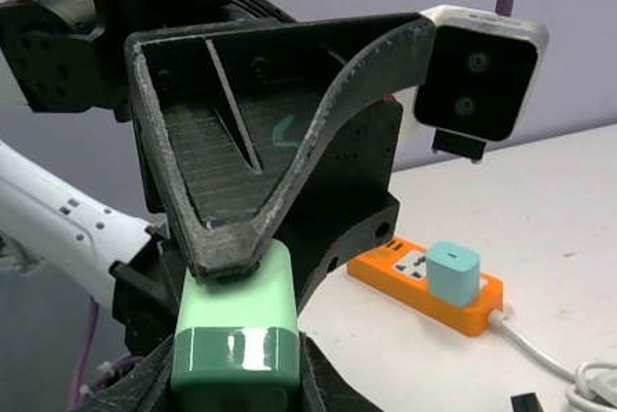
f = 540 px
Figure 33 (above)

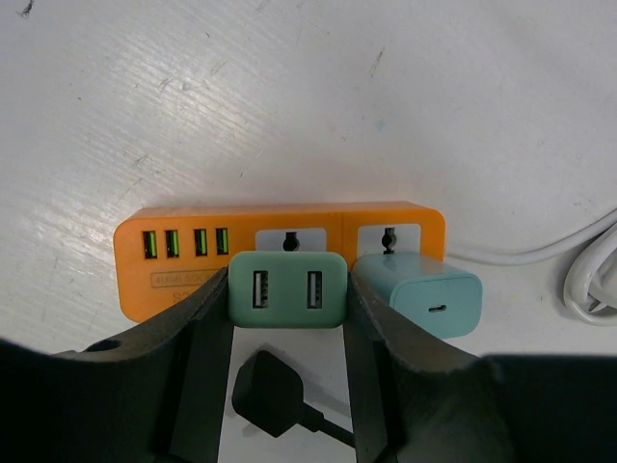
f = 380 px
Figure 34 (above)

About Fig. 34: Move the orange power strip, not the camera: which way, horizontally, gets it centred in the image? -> Right
